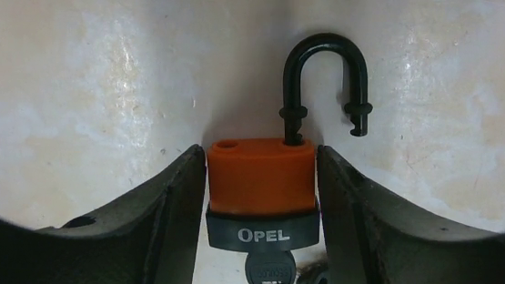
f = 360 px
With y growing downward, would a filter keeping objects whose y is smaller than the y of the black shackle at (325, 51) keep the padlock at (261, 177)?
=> No
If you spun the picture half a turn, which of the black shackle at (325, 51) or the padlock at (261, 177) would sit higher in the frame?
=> The padlock
